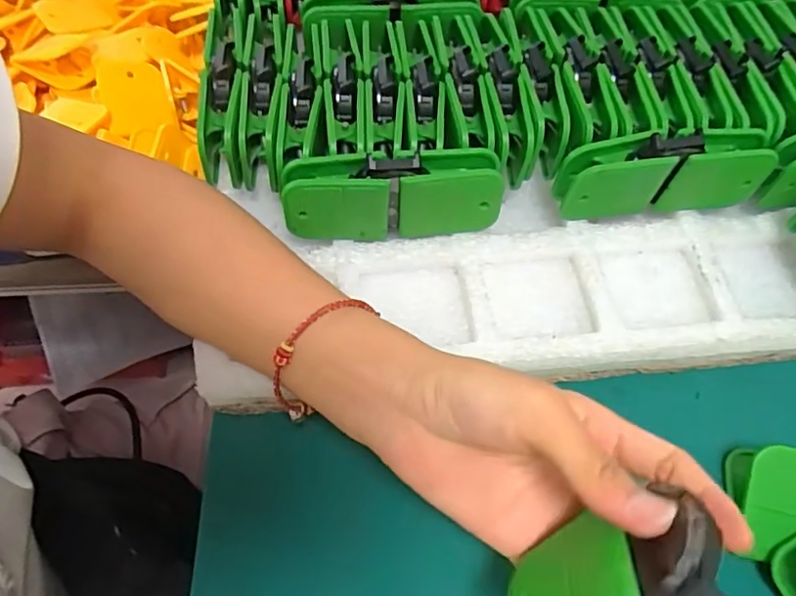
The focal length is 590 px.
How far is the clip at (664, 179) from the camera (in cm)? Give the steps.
Opposite edges: (553, 182), (777, 161)
Actual span ≈ 12.8 cm
Span in the image = √((777 - 553)² + (182 - 161)²) = 225 px
Distance = focal length · actual span / span in the image = 590 · 12.8 / 225 = 33.6 cm
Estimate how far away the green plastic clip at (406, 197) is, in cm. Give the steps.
Opposite edges: (280, 202), (505, 190)
Actual span ≈ 12.2 cm
Span in the image = √((505 - 280)² + (202 - 190)²) = 225 px
Distance = focal length · actual span / span in the image = 590 · 12.2 / 225 = 32.0 cm
